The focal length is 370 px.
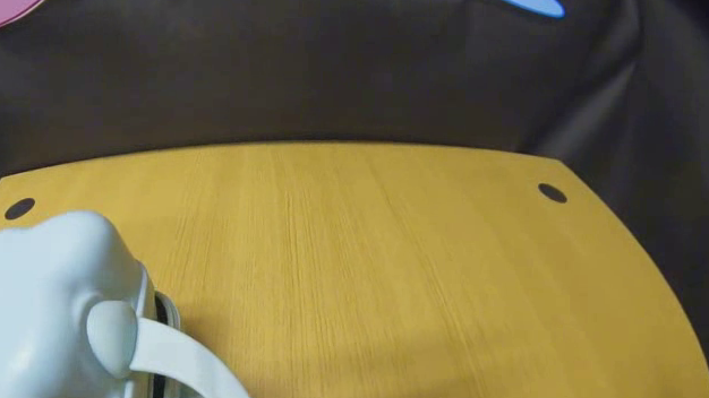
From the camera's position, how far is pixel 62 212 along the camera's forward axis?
1.279 ft

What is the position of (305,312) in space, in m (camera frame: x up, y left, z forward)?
(-0.114, 0.042, 0.304)

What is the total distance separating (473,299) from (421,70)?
0.395 m

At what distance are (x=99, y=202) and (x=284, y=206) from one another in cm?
26.3

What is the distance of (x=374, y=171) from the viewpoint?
0.535 m

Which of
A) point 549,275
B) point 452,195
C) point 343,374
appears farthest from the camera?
point 452,195

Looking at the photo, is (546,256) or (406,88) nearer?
(546,256)

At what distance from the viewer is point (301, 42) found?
0.475m

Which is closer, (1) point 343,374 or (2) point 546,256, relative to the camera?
(1) point 343,374

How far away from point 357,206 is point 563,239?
30.6 centimetres

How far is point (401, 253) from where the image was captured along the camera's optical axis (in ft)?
1.274

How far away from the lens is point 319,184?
0.488 m

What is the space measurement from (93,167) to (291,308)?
0.453 metres

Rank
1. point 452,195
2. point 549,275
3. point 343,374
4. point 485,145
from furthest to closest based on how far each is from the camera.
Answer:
point 485,145 > point 452,195 > point 549,275 > point 343,374

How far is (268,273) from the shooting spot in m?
0.341

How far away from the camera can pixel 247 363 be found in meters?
0.250

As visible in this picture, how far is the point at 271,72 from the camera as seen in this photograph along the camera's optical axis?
49.5cm

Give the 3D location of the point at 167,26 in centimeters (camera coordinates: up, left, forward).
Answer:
(28.9, 22.4, 40.1)

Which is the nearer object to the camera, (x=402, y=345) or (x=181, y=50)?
(x=402, y=345)

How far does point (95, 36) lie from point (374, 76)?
405 mm

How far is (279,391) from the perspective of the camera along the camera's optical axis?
232 millimetres

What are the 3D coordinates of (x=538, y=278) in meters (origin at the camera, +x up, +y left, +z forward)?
(-0.089, -0.224, 0.387)

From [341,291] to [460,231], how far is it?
18.8 centimetres
